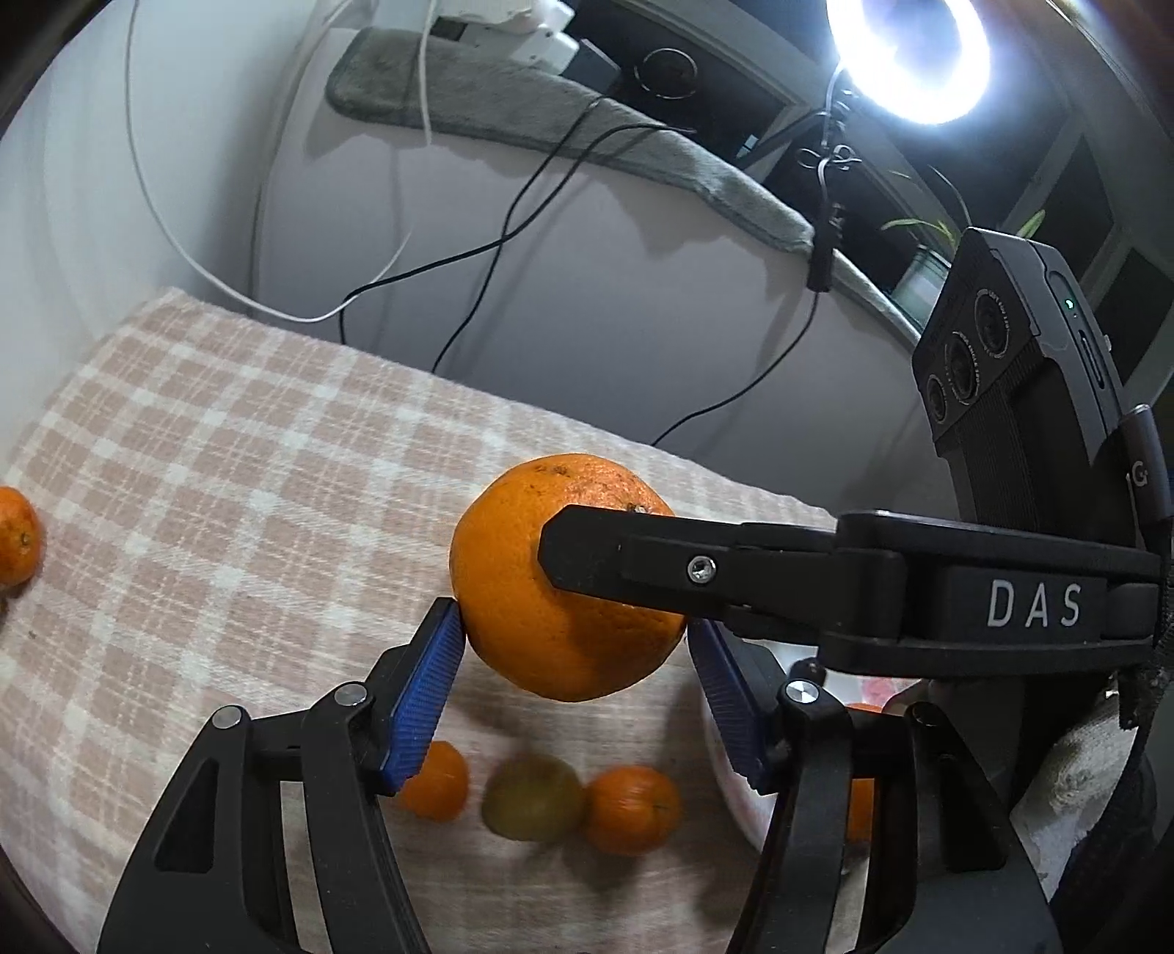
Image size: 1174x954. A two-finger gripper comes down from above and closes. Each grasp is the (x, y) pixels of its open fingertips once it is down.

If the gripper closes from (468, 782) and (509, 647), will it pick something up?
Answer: No

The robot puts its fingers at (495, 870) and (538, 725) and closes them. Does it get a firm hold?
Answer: Yes

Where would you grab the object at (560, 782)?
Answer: [[564, 873], [590, 737]]

